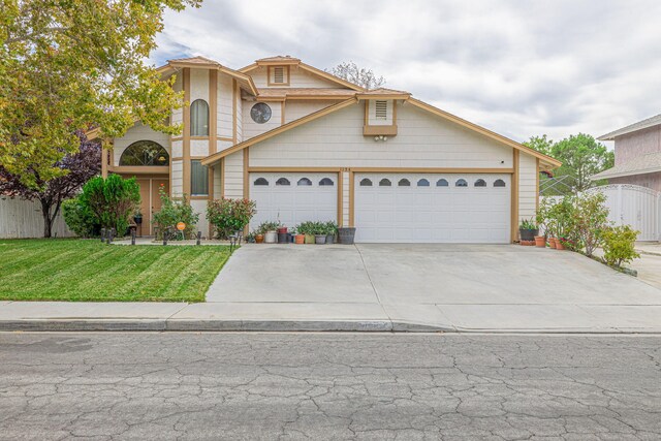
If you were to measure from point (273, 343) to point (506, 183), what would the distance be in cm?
1273

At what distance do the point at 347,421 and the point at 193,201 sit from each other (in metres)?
15.0

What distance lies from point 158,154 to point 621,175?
72.4ft

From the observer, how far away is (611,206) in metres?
20.6

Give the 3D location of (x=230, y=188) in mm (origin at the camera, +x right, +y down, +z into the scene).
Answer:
(-3368, -1082, 17016)

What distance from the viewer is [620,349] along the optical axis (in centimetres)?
667

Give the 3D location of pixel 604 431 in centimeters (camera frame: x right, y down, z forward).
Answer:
(220, 169, 404)

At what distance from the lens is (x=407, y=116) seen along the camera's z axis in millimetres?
17188

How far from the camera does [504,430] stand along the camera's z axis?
13.3ft

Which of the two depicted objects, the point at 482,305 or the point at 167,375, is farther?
the point at 482,305

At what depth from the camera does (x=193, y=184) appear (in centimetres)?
1814

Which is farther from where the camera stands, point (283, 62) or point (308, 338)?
point (283, 62)

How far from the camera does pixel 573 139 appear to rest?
65062 mm

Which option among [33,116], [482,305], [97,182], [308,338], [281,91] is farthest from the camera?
[281,91]

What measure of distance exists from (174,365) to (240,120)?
15.4 meters

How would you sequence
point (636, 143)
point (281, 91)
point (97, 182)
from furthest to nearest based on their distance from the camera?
point (636, 143)
point (281, 91)
point (97, 182)

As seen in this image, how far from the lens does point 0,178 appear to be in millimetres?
18266

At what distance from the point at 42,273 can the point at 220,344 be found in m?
6.52

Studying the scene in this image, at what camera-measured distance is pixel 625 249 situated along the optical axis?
12.4 meters

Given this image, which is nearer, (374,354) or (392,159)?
(374,354)

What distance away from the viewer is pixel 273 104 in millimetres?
20984

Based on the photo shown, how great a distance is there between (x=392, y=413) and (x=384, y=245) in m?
12.1

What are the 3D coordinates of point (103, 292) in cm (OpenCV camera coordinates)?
(-428, 137, 952)
